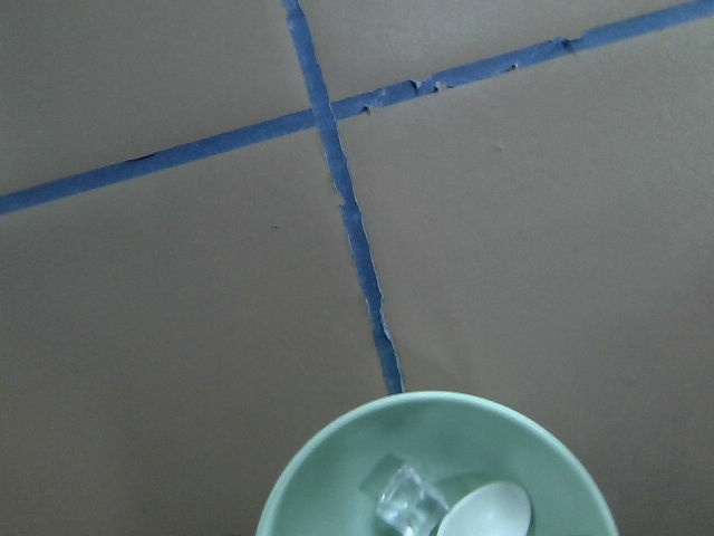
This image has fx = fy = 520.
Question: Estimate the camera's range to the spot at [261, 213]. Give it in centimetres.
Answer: 25.9 centimetres.

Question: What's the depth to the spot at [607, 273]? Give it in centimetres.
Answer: 24.9 centimetres.

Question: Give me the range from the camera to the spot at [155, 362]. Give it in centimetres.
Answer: 25.4 centimetres.

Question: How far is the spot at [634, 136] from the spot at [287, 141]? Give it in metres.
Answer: 0.173 metres.

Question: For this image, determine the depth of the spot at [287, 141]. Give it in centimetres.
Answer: 26.2 centimetres.

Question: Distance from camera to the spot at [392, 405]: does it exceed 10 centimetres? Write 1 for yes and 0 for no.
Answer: 1

